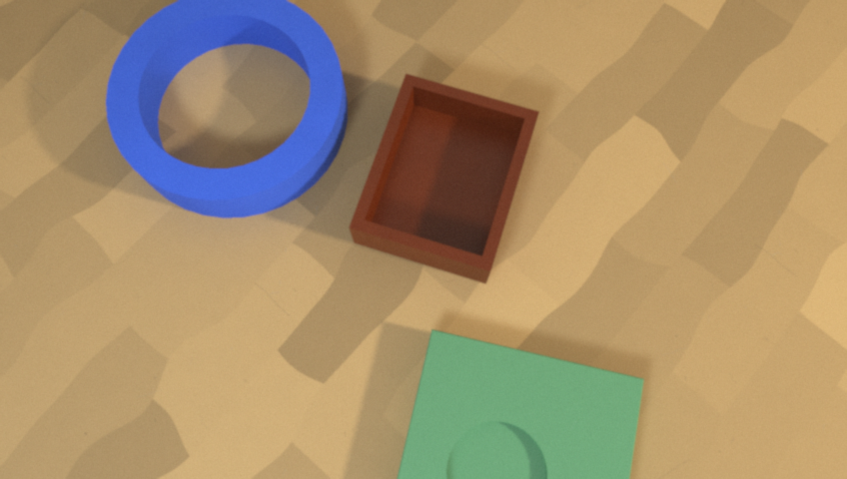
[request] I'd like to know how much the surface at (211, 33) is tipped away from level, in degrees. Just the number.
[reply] 90
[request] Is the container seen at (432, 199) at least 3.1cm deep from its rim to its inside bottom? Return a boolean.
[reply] false
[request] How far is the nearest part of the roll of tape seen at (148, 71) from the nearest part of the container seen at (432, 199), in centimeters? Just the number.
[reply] 2.2
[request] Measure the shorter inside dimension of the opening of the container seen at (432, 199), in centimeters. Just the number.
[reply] 5.2
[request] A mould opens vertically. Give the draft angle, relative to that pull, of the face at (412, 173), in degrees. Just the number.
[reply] 90
